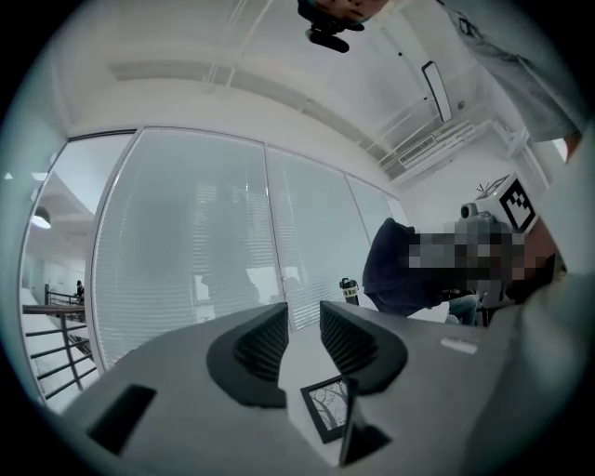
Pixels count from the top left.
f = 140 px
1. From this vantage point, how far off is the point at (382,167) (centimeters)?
290.3 cm
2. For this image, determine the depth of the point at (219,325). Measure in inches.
2.6 in
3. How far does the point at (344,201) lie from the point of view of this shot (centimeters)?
148.1 cm
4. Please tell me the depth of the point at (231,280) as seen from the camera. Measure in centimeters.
67.4 cm
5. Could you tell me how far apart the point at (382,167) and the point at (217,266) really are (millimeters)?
3756 mm
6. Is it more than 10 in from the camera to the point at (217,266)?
yes
